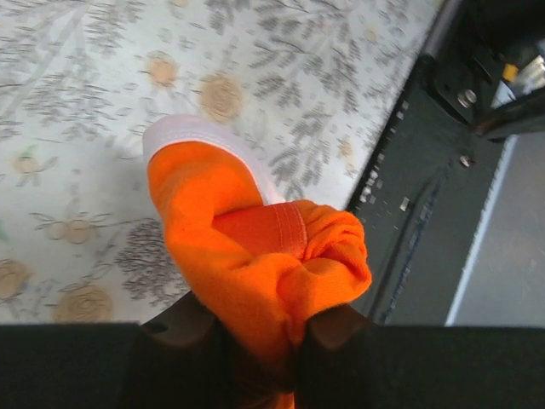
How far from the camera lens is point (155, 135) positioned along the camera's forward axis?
0.130m

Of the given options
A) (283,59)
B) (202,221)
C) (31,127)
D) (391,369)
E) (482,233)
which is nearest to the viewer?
(391,369)

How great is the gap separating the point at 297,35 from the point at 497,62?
0.201 m

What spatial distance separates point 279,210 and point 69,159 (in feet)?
0.457

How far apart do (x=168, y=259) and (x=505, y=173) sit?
31.3 centimetres

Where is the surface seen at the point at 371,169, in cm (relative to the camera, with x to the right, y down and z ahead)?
(7.5, -2.7, 27.8)

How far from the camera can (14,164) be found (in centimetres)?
18.3

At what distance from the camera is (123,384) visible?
31mm

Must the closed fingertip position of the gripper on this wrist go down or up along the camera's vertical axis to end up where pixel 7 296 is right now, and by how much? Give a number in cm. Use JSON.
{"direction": "down", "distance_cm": 2.5}

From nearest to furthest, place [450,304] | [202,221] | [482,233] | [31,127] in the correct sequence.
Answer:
[202,221]
[31,127]
[450,304]
[482,233]

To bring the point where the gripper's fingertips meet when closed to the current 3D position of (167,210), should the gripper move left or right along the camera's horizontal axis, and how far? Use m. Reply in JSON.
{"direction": "left", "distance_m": 0.026}

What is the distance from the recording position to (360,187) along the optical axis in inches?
10.73

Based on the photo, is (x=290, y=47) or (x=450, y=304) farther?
(x=450, y=304)

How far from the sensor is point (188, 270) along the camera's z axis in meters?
0.085

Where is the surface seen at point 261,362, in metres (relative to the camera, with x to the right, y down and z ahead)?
(-0.003, 0.036, 0.082)

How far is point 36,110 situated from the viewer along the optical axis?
0.189 meters

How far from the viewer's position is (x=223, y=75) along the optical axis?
23.4 centimetres

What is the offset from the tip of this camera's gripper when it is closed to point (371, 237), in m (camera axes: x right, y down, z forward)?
(0.076, 0.004, 0.123)

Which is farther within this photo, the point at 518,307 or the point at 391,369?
the point at 518,307

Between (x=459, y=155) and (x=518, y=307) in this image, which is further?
(x=518, y=307)

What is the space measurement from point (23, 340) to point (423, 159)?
0.308 m

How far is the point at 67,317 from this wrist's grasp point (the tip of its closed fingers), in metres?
0.117

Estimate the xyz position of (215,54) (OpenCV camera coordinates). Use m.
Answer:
(-0.036, -0.095, 0.233)

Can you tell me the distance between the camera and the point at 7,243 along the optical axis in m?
0.179

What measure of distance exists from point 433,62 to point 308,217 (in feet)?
0.880

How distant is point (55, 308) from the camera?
0.186 m

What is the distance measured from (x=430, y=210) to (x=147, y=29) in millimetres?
243
